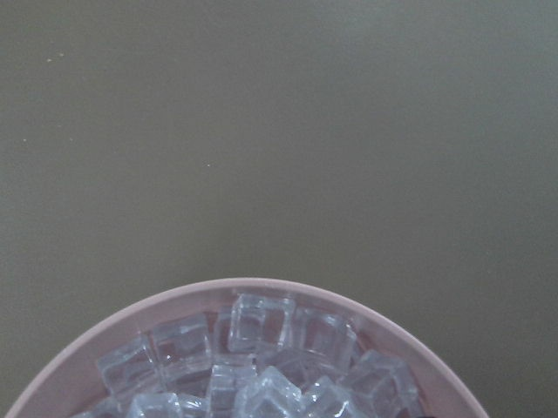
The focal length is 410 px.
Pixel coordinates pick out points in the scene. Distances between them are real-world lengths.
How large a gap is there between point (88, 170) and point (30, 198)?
0.137ft

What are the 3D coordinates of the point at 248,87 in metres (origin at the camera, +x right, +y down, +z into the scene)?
(-0.021, -0.086, 0.281)

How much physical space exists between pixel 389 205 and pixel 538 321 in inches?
4.25

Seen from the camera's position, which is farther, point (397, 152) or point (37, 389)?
point (397, 152)

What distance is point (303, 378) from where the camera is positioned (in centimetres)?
17.1

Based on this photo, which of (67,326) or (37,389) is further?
(67,326)

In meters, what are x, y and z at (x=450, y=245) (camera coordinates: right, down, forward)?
(0.105, 0.021, 0.249)

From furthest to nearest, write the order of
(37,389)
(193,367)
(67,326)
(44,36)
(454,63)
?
1. (44,36)
2. (454,63)
3. (67,326)
4. (193,367)
5. (37,389)

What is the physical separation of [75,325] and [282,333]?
0.487ft

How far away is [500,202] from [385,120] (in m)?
0.089

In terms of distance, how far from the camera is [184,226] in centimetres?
25.9

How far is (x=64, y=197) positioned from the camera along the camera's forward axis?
0.879ft

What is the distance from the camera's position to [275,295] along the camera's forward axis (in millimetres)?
164

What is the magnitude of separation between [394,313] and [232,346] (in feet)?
0.363

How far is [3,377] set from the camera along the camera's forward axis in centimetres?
24.1

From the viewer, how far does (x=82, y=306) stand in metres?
0.250

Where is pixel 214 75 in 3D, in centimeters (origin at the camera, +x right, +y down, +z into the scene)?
(-4.5, -9.6, 28.5)

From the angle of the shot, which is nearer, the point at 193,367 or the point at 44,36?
the point at 193,367

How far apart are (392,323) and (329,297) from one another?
7.5 centimetres

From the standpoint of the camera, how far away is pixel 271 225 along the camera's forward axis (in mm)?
257

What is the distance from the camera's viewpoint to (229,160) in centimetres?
26.9

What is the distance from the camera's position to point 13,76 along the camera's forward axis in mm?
293

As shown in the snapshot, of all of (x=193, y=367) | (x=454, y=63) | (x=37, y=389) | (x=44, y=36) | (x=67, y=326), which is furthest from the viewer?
(x=44, y=36)
